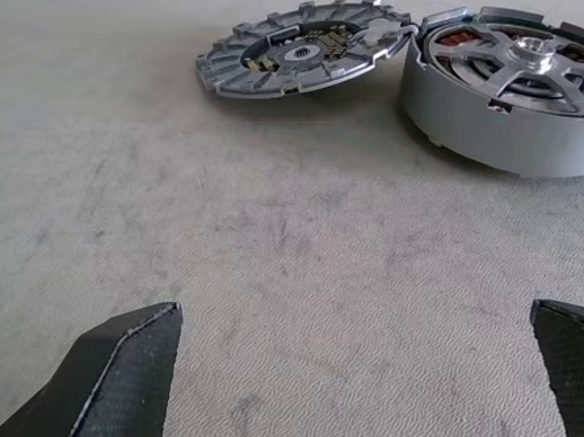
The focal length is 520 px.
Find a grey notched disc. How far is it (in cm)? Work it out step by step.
Pixel: (312, 47)
Opposite edges: (203, 82), (406, 14)
Apparent size = √((406 − 203)² + (82 − 14)²) = 214 px
Physical size ≈ 9.4 cm
Depth = focal length × physical size ÷ apparent size = 520 × 9.4 ÷ 214 = 22.8 cm
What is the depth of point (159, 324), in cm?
9.4
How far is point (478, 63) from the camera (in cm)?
20.0
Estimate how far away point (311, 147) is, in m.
0.20
